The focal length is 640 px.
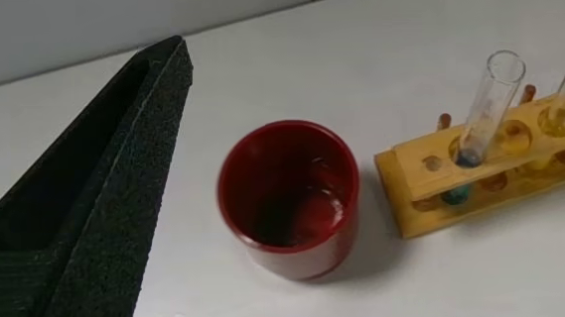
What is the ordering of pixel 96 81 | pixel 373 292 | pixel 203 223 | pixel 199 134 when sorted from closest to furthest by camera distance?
pixel 373 292 → pixel 203 223 → pixel 199 134 → pixel 96 81

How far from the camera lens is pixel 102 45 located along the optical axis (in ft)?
1.748

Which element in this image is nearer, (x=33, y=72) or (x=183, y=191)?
(x=183, y=191)

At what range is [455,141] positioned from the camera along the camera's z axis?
1.230ft

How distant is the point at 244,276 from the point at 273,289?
0.022 meters

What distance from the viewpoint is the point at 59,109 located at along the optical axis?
1.750 feet

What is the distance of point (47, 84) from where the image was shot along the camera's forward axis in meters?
0.544

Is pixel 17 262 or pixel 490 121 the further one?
pixel 490 121

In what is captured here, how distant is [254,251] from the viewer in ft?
1.243

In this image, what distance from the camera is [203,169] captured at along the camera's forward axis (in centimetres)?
49.0

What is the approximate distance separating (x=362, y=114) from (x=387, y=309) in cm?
14.6

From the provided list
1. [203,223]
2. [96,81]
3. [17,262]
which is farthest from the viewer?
[96,81]

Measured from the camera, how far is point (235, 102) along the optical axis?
51.1 cm

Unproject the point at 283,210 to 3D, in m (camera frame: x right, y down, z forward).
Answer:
(0.003, 0.035, 0.459)

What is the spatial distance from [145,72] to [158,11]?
0.418m

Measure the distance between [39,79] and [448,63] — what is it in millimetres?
330

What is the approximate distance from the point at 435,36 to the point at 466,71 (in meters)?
0.042

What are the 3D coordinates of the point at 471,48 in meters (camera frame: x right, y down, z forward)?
(0.153, -0.089, 0.497)

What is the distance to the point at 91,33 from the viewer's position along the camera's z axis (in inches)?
20.40

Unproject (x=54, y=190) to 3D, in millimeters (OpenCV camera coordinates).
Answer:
(-29, 4, 91)

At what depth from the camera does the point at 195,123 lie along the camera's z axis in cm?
50.9

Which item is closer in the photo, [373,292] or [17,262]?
[17,262]

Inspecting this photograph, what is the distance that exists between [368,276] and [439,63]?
0.581ft
